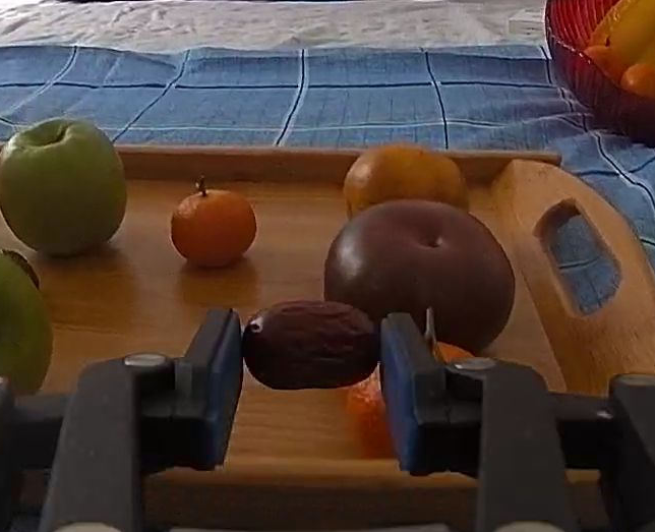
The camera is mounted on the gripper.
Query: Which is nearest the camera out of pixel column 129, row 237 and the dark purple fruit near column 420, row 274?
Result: The dark purple fruit near column 420, row 274
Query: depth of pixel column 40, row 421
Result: 0.090 meters
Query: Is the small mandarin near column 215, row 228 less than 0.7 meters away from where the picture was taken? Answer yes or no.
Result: Yes
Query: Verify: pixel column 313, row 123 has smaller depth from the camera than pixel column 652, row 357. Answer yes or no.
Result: No
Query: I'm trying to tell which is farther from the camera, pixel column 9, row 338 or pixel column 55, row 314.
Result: Pixel column 55, row 314
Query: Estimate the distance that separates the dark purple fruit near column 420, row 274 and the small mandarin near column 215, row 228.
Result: 0.107 meters
